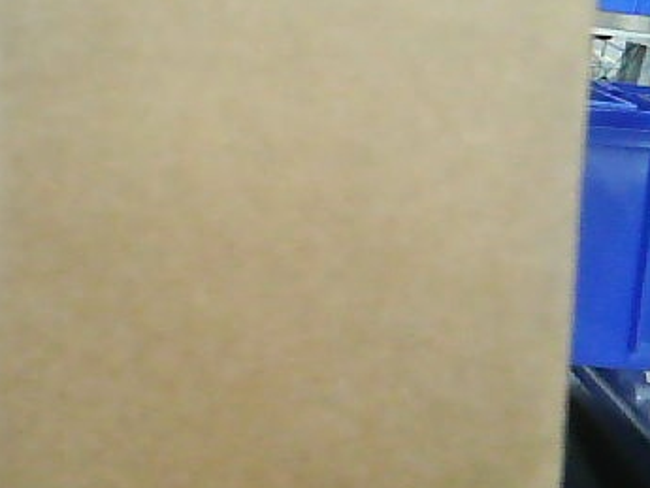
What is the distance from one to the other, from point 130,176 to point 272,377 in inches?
0.81

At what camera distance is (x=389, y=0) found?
0.238 ft

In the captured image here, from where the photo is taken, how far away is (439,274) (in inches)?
3.08

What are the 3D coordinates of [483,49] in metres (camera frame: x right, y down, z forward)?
(0.013, -0.016, 0.075)

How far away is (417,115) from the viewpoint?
0.245 feet

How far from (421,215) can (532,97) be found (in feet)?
0.043

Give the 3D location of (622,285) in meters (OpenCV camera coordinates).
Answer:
(0.200, 0.027, 0.660)

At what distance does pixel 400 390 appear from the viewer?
0.080m

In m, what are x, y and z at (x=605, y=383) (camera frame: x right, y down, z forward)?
(0.220, 0.109, 0.773)

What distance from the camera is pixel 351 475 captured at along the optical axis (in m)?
0.081

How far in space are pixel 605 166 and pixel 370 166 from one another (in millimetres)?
593

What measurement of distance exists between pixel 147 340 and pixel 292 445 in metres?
0.015

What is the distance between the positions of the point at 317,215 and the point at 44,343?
0.025 meters

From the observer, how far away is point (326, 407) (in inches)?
3.13

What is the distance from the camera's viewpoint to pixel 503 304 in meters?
0.080

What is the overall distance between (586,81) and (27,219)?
48 millimetres

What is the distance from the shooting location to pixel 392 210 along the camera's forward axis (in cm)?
7.6

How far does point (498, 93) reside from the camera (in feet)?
0.250
